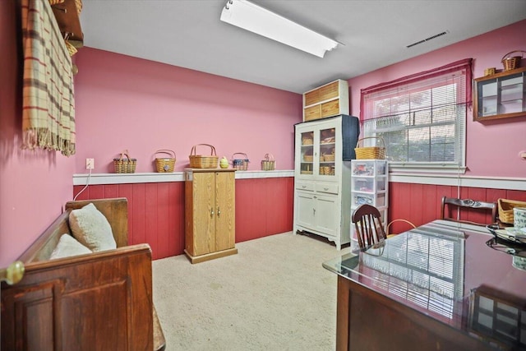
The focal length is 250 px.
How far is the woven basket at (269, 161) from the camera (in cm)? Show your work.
Opposite edges: (268, 153), (268, 170)
True size ≈ 28.6 cm
Size in the image = 170 - 153 = 17 px
Distance from the camera = focal length · true size / size in the image = 250 · 28.6 / 17 = 420.6 cm
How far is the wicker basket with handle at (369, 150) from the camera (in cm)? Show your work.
Opposite edges: (354, 148), (385, 148)
True size ≈ 39.1 cm
Size in the image = 385 - 354 = 31 px
Distance from the camera = focal length · true size / size in the image = 250 · 39.1 / 31 = 315.3 cm
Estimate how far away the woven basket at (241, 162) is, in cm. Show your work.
Opposite edges: (240, 152), (240, 170)
True size ≈ 27.7 cm
Size in the image = 170 - 152 = 18 px
Distance from the camera = focal length · true size / size in the image = 250 · 27.7 / 18 = 384.7 cm
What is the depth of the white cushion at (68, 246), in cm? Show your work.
Opposite edges: (50, 258), (91, 251)
True size ≈ 21.1 cm
Size in the image = √((91 - 50)² + (258 - 251)²) = 42 px
Distance from the camera = focal length · true size / size in the image = 250 · 21.1 / 42 = 125.6 cm
